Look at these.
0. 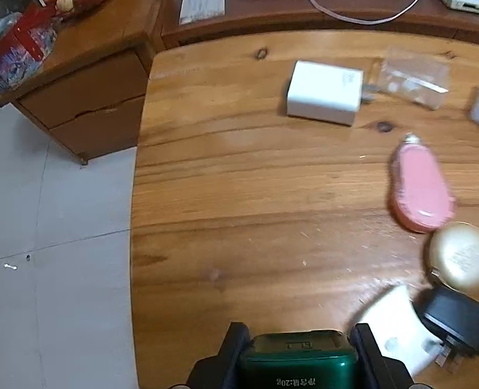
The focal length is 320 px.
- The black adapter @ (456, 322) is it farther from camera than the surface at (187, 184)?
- no
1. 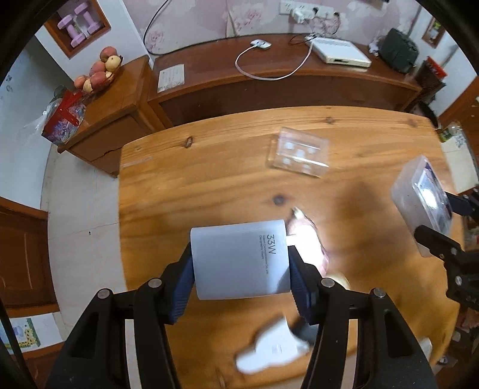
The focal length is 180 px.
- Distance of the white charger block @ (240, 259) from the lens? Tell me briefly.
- Estimated at 9.8 cm.
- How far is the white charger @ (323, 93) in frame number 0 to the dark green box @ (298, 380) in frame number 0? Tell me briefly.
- Roughly 20.9 cm in a straight line.
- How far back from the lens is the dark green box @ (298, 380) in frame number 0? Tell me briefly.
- About 8.0 cm from the camera.
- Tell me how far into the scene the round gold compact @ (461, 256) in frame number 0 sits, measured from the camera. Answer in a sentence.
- The depth is 17.8 cm.
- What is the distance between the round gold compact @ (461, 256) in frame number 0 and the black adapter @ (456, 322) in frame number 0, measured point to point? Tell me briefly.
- Roughly 4.7 cm in a straight line.
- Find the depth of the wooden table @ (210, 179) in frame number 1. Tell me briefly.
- Depth: 21.6 cm.
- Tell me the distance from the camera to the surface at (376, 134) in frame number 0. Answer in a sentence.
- Its depth is about 24.4 cm.
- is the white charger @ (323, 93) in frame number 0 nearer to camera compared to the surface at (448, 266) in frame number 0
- no
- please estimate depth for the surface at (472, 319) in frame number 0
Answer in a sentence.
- Its depth is about 15.6 cm.
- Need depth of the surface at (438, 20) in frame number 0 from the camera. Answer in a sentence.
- It's 70.5 cm away.
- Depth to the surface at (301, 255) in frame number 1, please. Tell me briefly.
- Around 17.4 cm.
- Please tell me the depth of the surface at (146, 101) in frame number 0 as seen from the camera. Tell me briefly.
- Roughly 29.4 cm from the viewpoint.
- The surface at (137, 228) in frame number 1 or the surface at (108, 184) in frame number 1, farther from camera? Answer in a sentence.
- It would be the surface at (108, 184) in frame number 1.
